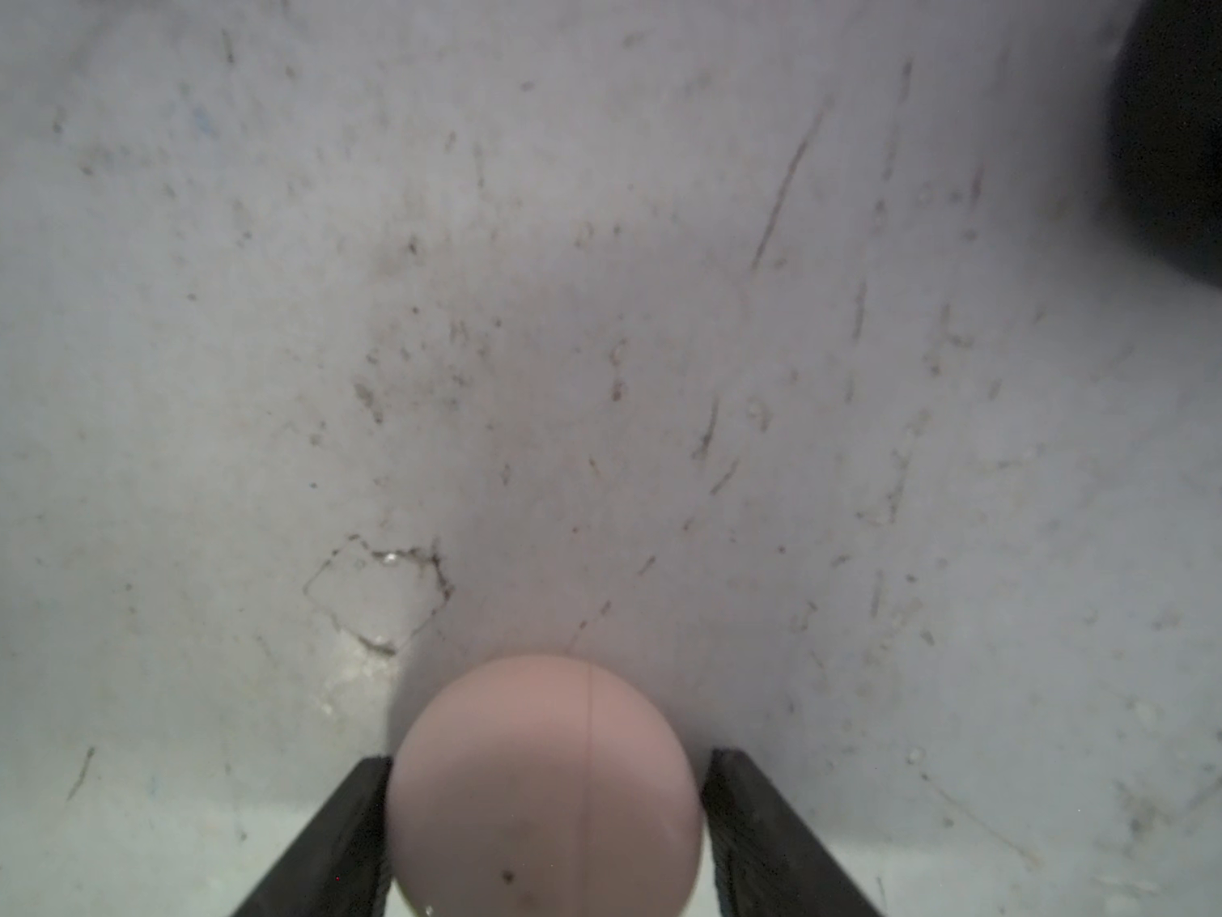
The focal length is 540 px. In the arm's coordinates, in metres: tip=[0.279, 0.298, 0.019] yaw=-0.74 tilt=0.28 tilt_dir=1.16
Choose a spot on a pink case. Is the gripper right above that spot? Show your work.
Pink case: at (545, 808)
Where the gripper would land: (549, 785)
Offset right in the picture ≈ 0.001 m
Offset up in the picture ≈ 0.011 m (as if seen from straight overhead; perspective puts the point's pixel below the landing spot)
Picture right, in the arm's axes = (cos(yaw), sin(yaw)) = (cos(-0.74), sin(-0.74)) = (0.738, -0.674)
Picture up, in the arm's axes = (-sin(yaw), cos(yaw)) = (0.674, 0.738)
Move = offset right · picture right + offset up · picture up = 0.001 · (0.738, -0.674) + 0.011 · (0.674, 0.738) = (0.008, 0.007) m
Target = tip + move = (0.279, 0.298) + (0.008, 0.007) = (0.287, 0.305) m
Length of the move = √(0.008² + 0.007²) = 0.011 m
Lined up (within 0.02 m)? 0.011 < 0.02, so yes
